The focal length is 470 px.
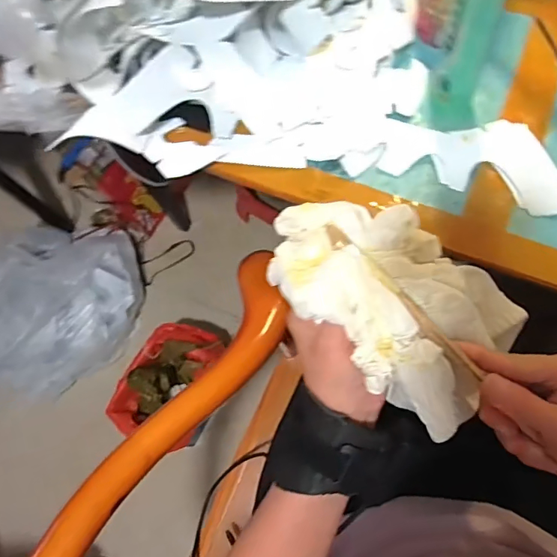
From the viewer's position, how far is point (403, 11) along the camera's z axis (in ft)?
1.542

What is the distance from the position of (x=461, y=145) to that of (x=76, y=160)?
80.7 cm

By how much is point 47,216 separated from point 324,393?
1191 millimetres

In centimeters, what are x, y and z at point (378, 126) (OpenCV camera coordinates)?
(9.5, -14.2, 44.3)

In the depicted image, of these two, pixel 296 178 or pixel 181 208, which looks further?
pixel 181 208

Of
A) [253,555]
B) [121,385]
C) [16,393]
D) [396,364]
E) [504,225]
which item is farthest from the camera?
[16,393]

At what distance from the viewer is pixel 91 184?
1104 millimetres

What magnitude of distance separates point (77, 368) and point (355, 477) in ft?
3.261

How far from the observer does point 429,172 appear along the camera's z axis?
1.414 ft

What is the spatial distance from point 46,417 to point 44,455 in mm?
84

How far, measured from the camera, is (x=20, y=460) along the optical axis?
1.111 m

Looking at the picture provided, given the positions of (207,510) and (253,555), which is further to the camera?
(207,510)

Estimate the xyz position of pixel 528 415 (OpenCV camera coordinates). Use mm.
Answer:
(159, 88, 278)

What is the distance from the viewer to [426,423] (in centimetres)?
31.0

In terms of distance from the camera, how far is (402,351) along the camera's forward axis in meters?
0.290

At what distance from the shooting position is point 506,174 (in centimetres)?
41.4

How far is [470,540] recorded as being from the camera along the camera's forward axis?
1.177 ft

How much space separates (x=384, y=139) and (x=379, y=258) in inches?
6.97

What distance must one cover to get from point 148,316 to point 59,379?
0.244 m

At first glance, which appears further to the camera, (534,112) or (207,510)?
(207,510)

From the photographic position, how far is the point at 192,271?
4.126 feet

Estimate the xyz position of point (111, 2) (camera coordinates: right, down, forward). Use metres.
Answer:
(-0.141, -0.237, 0.440)

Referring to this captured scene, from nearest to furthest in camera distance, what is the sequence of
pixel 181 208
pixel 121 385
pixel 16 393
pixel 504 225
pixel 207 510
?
pixel 504 225 < pixel 207 510 < pixel 121 385 < pixel 16 393 < pixel 181 208
